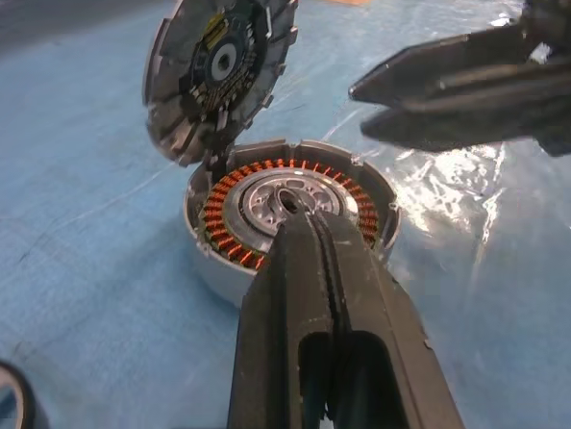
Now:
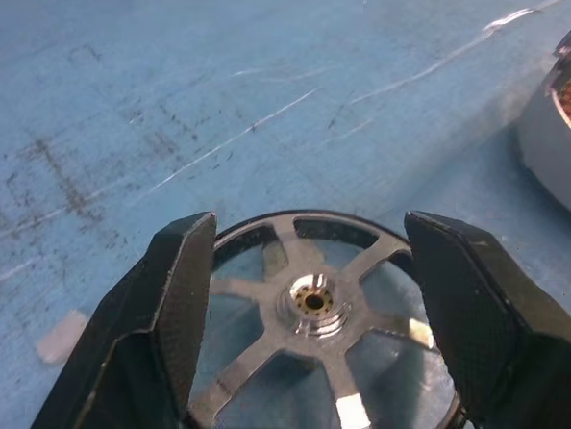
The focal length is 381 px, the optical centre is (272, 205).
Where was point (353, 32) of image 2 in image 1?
[77, 162]
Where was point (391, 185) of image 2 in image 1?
[69, 307]
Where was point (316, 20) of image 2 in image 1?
[44, 157]
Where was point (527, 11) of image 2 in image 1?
hidden
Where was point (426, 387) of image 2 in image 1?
out of view
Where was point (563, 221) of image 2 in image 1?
[234, 304]
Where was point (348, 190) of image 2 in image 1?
[18, 324]
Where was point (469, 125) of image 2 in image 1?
[166, 229]
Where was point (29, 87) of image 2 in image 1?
out of view
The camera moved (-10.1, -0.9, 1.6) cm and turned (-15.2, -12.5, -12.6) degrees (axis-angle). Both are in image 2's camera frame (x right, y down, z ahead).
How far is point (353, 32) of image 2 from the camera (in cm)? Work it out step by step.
In image 1: (77, 162)
Lens distortion: small
With the camera's turn undone = (77, 162) rotated by (15.2, 12.5, 12.6) degrees = (186, 29)
Parallax in x = 186 - 353 = -167 px
Pixels from centre = 186 - 272 = -86 px
Depth = (focal length * move right - pixels from centre * move ahead) / parallax = (381 * (-10.1) - (-86) * 1.6) / (-167) = (-3848.1 - (-137.6)) / (-167) = -3710.5 / (-167) = 22.2 cm
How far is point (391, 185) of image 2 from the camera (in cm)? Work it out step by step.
In image 1: (69, 307)
Lens distortion: small
With the camera's turn undone = (69, 307) rotated by (15.2, 12.5, 12.6) degrees = (164, 167)
Parallax in x = 164 - 391 = -227 px
Pixels from centre = 164 - 272 = -108 px
Depth = (focal length * move right - pixels from centre * move ahead) / parallax = (381 * (-10.1) - (-108) * 1.6) / (-227) = (-3848.1 - (-172.8)) / (-227) = -3675.3 / (-227) = 16.2 cm
